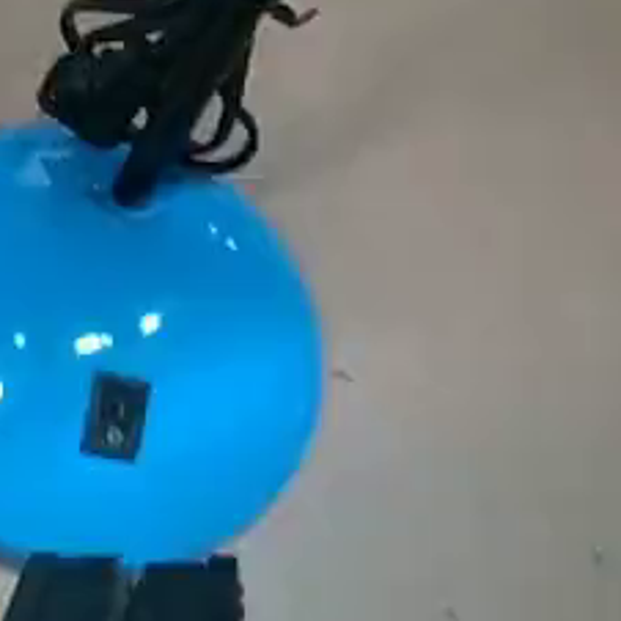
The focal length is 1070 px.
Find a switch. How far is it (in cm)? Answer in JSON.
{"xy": [111, 419], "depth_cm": 26.9}
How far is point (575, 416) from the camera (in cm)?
36.2
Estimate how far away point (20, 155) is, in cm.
31.4
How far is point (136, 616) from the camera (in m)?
0.129
